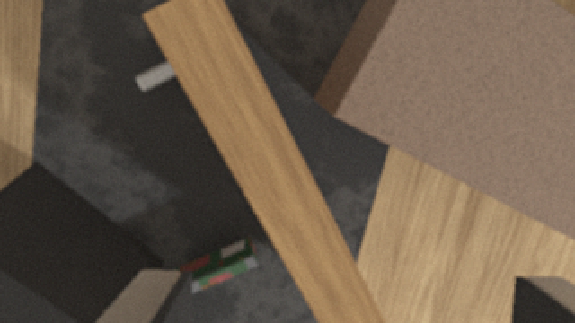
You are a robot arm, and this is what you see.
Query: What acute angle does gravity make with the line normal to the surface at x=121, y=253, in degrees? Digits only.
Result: 90
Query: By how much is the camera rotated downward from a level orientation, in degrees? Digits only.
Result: 71
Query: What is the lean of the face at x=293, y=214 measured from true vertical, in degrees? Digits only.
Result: 90
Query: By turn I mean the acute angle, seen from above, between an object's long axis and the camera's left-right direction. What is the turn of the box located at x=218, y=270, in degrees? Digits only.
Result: 22
